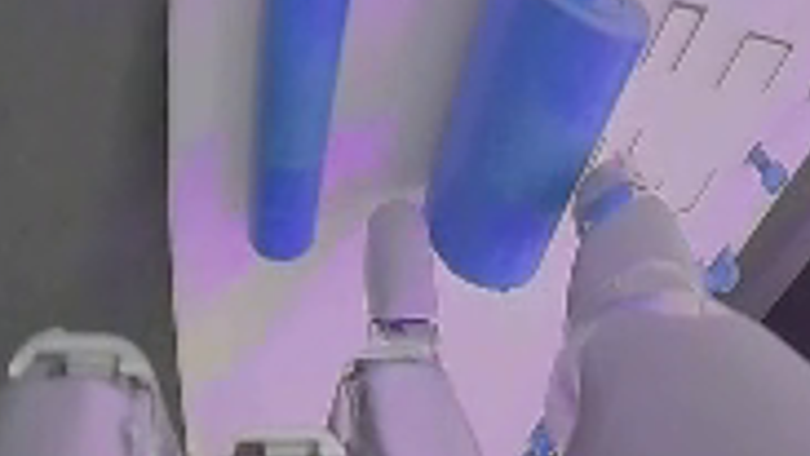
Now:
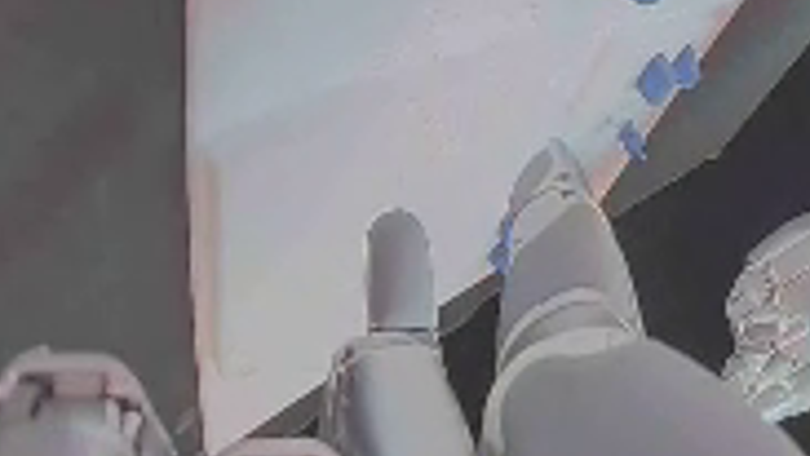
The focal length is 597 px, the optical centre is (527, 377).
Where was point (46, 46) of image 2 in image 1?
[17, 332]
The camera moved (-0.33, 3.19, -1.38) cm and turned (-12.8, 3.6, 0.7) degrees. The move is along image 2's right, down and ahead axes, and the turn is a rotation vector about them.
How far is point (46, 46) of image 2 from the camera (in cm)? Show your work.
In image 1: (17, 332)
Lens distortion: too large to triangulate
Depth ~ 9.7 cm
